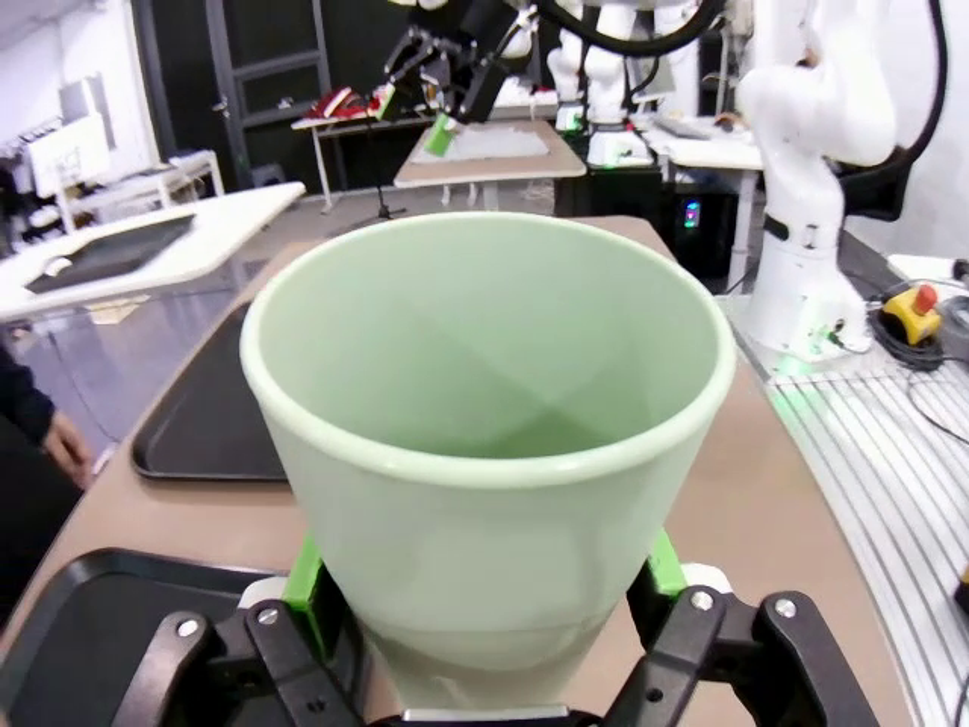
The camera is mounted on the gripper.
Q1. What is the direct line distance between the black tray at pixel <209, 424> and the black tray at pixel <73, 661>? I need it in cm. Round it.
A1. 25

